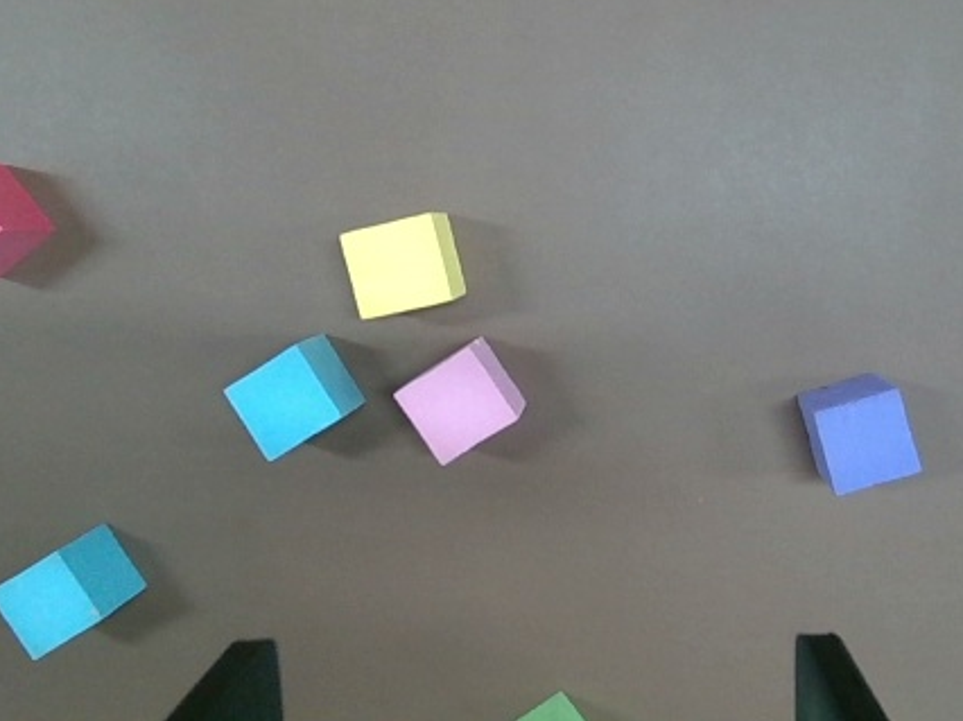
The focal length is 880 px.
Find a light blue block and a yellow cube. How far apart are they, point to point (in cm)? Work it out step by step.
Light blue block: pixel (860, 437), depth ~ 57.2 cm
Yellow cube: pixel (403, 263), depth ~ 56.9 cm
Difference in the image plane ~ 31.9 cm
Depth difference = 57.2 - 56.9 = 0.3 cm
Total distance = sqrt(difference in the image plane**2 + depth difference**2) = sqrt(31.9**2 + 0.3**2) = 31.9 cm
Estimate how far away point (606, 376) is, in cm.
63.4
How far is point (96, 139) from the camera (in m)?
0.628
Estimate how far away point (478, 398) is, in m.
0.578
